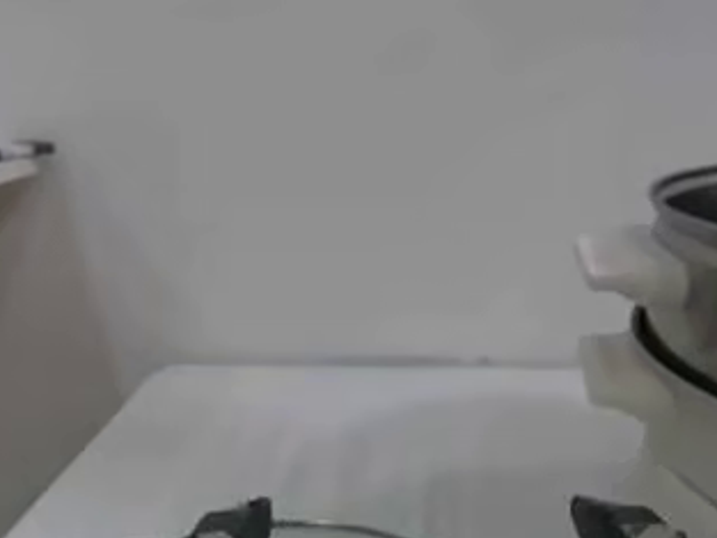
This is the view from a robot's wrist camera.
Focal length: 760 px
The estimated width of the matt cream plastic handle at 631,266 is 0.047 m.
